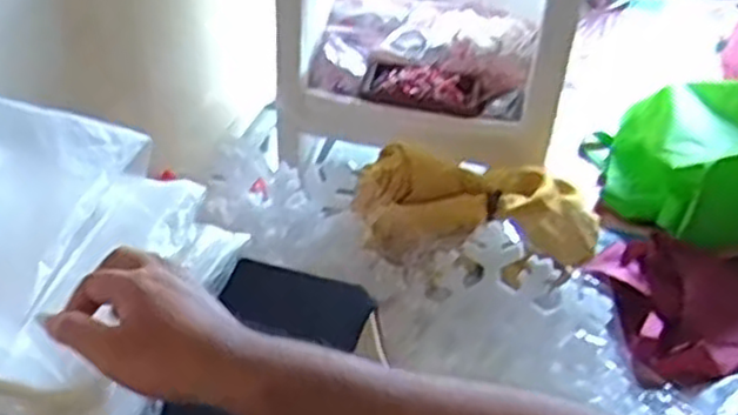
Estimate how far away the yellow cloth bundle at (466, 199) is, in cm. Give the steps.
Endpoints: (353, 206), (598, 220)
True size: about 37.5 cm
Size in pixels = sqrt((598 - 353)^2 + (220 - 206)^2) = 245 px
Focal length: about 830 px
Distance = focal length * true size / size in pixels = 830 * 37.5 / 245 = 127.0 cm
